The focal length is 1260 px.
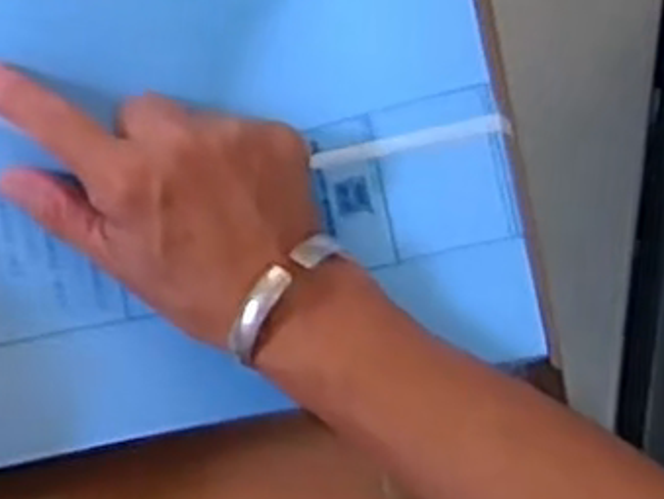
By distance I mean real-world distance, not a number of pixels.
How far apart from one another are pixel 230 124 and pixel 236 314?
0.078 m

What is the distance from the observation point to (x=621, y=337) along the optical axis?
0.624 meters

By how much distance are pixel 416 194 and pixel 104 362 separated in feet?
0.507

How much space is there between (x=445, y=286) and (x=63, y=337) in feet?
0.550

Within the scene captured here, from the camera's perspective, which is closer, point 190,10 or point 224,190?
point 224,190

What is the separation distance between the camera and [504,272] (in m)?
0.541

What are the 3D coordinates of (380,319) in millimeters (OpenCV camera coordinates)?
(20, 29, 510)

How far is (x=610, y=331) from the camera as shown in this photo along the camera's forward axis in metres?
0.632

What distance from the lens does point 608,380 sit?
624 millimetres

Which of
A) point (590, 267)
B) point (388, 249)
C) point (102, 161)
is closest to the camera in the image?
point (102, 161)

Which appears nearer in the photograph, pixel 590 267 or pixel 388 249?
pixel 388 249

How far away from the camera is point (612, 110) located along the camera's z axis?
2.187 ft

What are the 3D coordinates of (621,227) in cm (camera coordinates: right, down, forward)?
(14.6, -1.1, 63.9)

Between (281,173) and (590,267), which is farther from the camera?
(590,267)

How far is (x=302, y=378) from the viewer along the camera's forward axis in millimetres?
504

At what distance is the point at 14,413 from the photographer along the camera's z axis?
0.532 metres

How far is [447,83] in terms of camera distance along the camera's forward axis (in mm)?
552

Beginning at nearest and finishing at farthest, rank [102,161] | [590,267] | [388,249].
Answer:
[102,161] → [388,249] → [590,267]

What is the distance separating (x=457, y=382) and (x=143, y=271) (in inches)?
5.27

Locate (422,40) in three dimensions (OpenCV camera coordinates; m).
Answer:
(0.039, -0.092, 0.557)

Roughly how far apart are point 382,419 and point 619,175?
22.4 centimetres

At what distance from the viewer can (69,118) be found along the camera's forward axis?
0.512 m

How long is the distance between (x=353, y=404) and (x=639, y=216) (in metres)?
0.209
